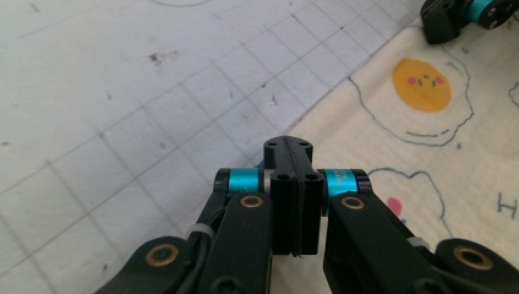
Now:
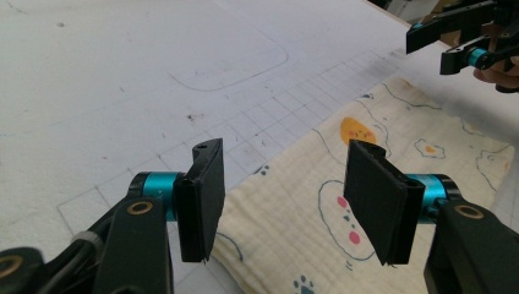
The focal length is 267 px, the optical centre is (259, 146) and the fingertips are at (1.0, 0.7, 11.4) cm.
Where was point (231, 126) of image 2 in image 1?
[224, 72]
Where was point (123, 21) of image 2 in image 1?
out of view
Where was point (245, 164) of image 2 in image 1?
[244, 141]
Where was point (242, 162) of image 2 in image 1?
[240, 137]
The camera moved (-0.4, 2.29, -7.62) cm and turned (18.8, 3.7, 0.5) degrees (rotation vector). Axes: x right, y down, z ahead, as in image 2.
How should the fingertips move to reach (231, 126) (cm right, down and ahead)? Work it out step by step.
In image 1: (224, 72)
Lens distortion: small
Without the rotation = (224, 72) rotated by (-18.8, -3.7, -0.5) degrees = (207, 162)
Parallax in y = 162 - 126 = 36 px
Pixels from centre = 162 - 146 = 16 px
Depth = (focal length * move down - pixels from centre * move ahead) / parallax = (267 * 2.29 - 16 * (-7.62)) / 36 = (611.43 - (-121.92)) / 36 = 733.35 / 36 = 20.4 cm
Right of the camera = (x - centre x) * depth / focal length = (231 - 259) * 20.4 / 267 = -2.1 cm
Down from the camera = (y - centre y) * depth / focal length = (126 - 146) * 20.4 / 267 = -1.5 cm
From the fingertips = (right, down, depth) - fingertips = (-2.1, -1.5, 20.4) - (1.0, 0.7, 11.4) = (-3.1, -2.2, 9.0) cm
Would closing now pinch that exact spot? no
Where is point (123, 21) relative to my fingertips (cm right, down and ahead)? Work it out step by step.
In image 1: out of view, so can't triangulate
Depth by eye ≈ 26.4 cm
Right of the camera ≈ -13.7 cm
Down from the camera ≈ -12.6 cm
From the fingertips = (right, down, depth) - fingertips = (-13.7, -12.6, 26.4) - (1.0, 0.7, 11.4) = (-14.7, -13.3, 15.0) cm
Would closing now pinch that exact spot? no
